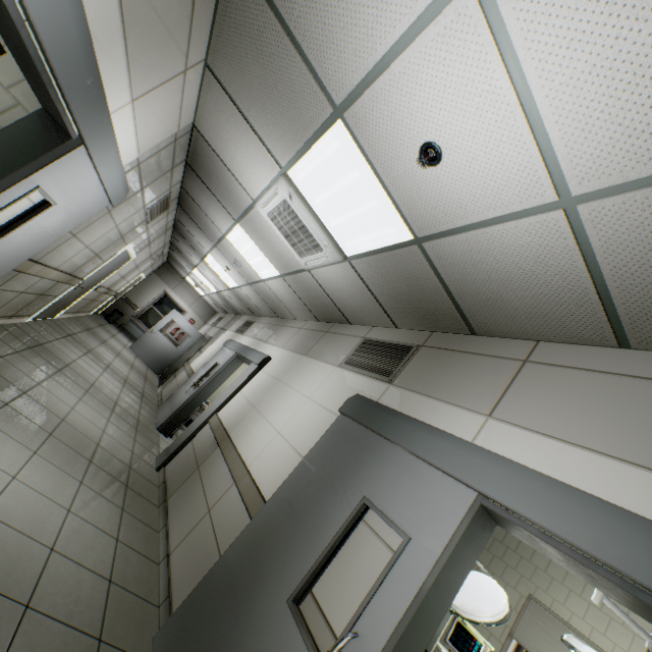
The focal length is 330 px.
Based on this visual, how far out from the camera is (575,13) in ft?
3.60

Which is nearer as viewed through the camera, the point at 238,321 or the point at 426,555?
the point at 426,555

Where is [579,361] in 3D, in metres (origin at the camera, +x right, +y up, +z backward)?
(1.56, -0.22, -2.01)

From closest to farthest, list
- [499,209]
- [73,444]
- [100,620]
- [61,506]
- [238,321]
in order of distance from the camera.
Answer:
[499,209]
[100,620]
[61,506]
[73,444]
[238,321]

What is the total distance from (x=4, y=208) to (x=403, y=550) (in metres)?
3.32

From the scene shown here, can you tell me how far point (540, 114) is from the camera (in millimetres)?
1359

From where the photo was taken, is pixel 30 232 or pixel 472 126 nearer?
pixel 472 126

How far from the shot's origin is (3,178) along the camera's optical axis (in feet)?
6.85

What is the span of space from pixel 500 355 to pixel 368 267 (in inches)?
54.6

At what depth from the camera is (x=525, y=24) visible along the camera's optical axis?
1.20 meters

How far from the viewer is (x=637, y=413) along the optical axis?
1612 mm

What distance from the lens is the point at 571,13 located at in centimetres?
110

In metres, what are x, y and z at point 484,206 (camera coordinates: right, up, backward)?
(0.89, 0.67, -1.84)

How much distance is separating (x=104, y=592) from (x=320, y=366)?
277 cm

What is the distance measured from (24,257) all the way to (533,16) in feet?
13.8

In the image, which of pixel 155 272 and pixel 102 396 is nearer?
pixel 102 396

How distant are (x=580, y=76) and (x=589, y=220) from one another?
2.00 feet

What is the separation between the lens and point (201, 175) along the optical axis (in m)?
4.39

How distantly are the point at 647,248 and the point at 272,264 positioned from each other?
423 cm

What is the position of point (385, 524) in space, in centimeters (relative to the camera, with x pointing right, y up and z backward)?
(37, -122, -200)

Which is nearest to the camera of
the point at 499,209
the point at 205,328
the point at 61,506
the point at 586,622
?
the point at 499,209

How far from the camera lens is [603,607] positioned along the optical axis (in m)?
4.59

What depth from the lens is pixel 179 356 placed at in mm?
11734
